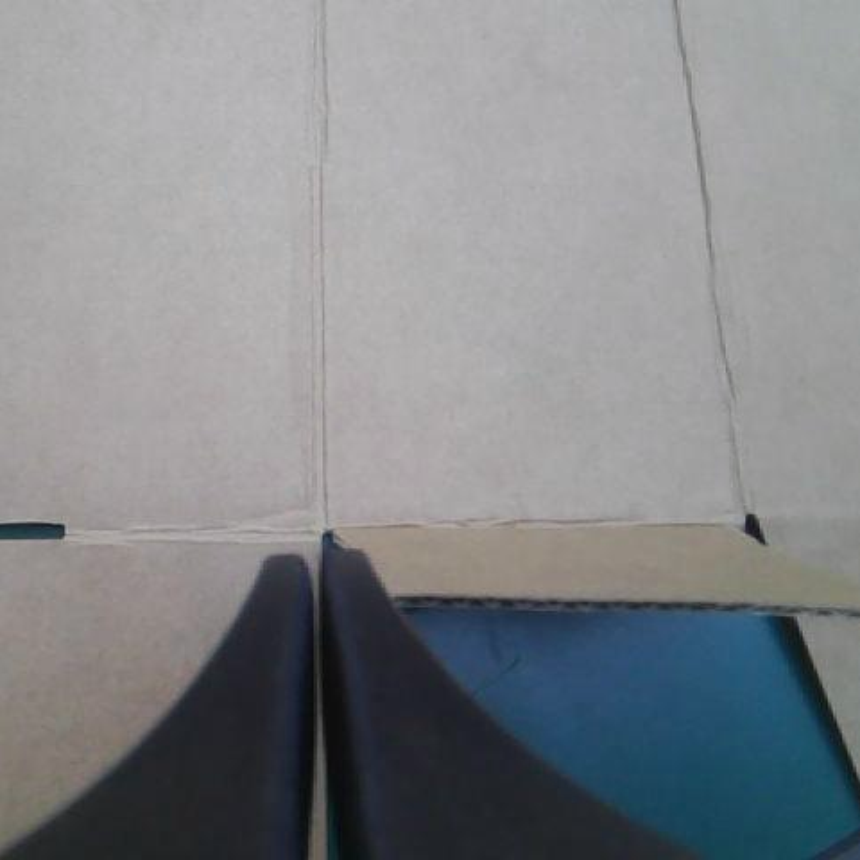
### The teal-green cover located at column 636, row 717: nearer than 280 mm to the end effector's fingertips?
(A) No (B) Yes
B

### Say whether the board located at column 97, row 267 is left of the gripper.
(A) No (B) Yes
B

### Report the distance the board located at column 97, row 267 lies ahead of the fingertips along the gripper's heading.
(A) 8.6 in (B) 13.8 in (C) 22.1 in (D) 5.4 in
D

